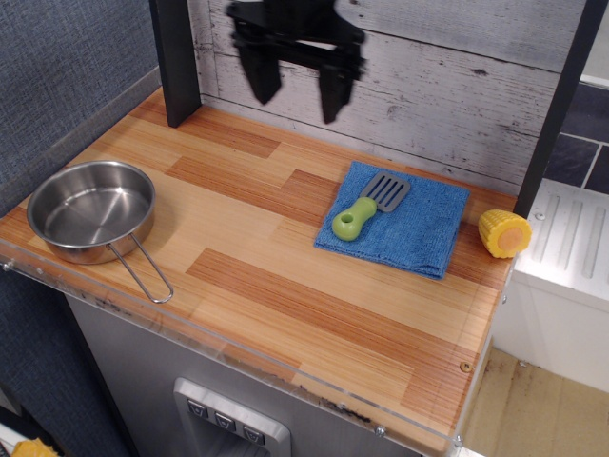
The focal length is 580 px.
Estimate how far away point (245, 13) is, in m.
0.380
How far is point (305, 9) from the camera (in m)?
0.351
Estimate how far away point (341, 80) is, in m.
0.368
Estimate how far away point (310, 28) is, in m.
0.361
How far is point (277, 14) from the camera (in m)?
0.354
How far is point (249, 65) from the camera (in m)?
0.397
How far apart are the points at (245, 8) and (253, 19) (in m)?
0.016
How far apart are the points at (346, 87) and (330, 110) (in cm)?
2.3
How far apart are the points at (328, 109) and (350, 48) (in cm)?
4.7
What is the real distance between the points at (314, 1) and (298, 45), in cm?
3.3
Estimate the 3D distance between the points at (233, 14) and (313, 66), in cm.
6.3
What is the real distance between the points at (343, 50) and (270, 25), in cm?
4.9
